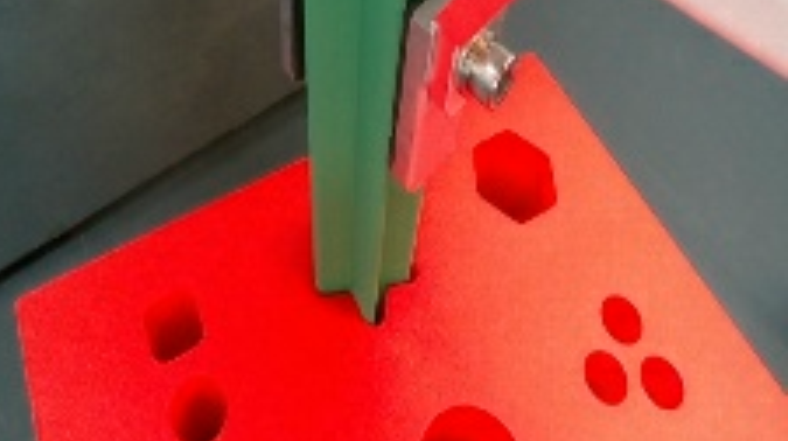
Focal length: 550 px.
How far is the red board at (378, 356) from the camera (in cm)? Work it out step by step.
Real size ≈ 25.7 cm
Edge pixels: (26, 356), (754, 356)
Size in the image = 754 - 26 = 728 px
Distance = focal length * real size / size in the image = 550 * 25.7 / 728 = 19.4 cm
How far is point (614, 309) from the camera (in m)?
0.21
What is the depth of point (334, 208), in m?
0.16
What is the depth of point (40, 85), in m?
0.24
